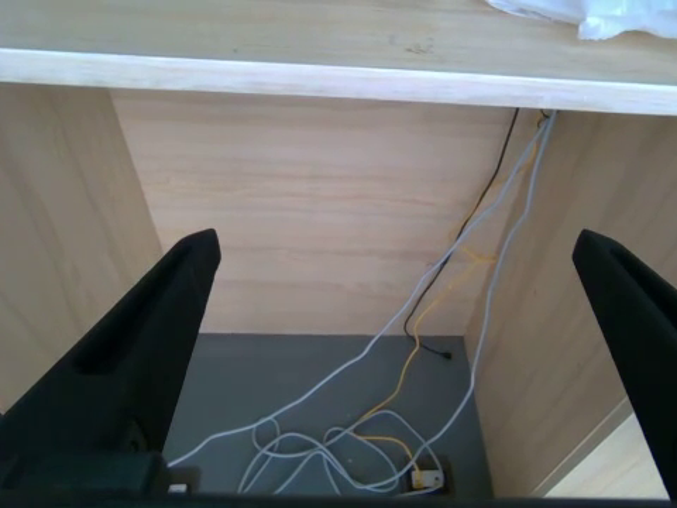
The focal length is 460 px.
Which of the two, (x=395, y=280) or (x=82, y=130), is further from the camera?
(x=395, y=280)

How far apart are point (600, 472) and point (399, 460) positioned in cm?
46.3

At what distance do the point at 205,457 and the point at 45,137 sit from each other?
2.470ft

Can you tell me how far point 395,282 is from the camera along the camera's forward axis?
111.5 centimetres

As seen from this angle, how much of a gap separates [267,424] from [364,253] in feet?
1.525

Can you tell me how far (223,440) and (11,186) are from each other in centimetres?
73.9

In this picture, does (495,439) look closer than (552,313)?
No

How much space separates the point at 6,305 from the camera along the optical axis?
559 millimetres

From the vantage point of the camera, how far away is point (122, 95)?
80.8 centimetres

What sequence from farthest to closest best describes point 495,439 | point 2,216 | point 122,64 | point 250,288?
point 250,288
point 495,439
point 2,216
point 122,64

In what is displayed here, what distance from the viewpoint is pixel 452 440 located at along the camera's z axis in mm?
1076

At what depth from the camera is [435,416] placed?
111.4 cm

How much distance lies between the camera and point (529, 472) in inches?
32.92

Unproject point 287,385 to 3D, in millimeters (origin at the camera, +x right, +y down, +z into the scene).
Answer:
(-123, 330, 1175)

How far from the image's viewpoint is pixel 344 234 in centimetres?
100.9

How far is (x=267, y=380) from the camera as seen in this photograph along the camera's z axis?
1184mm

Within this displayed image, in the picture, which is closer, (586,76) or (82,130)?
(586,76)

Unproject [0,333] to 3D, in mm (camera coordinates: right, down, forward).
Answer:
(-378, 90, 552)

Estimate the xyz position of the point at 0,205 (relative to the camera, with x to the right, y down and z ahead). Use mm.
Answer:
(-372, -53, 547)

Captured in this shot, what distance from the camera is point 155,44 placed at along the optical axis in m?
0.237

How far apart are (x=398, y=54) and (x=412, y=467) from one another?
0.993 meters

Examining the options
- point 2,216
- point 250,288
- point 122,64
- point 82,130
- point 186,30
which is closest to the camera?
point 122,64

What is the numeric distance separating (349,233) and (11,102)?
1.997ft
